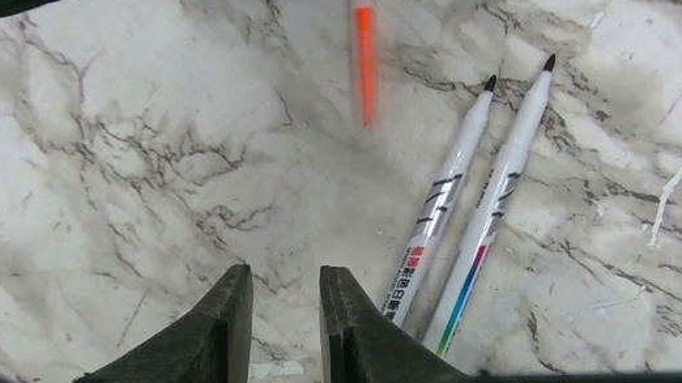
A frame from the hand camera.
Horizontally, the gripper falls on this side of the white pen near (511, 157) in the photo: left
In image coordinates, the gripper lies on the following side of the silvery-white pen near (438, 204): left.
